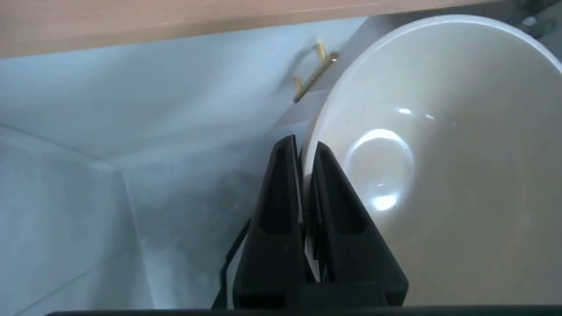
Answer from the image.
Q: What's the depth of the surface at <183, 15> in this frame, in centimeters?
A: 19.7 centimeters.
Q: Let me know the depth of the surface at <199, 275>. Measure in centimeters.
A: 89.1 centimeters.
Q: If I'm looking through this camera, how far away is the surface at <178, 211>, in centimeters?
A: 89.6 centimeters.
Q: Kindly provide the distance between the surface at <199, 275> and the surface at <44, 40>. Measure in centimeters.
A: 84.2 centimeters.
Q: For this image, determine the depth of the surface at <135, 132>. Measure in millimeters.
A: 523 millimeters.
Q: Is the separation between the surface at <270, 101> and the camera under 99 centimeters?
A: Yes.
